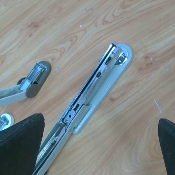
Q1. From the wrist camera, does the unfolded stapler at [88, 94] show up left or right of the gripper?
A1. My answer: left.

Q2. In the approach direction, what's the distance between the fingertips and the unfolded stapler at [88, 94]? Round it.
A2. Around 10 centimetres to go.

